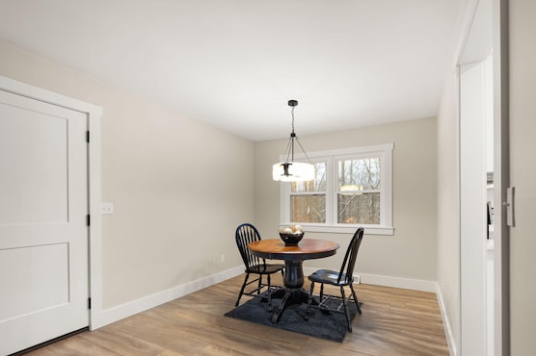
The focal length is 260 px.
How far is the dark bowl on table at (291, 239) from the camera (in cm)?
292.6
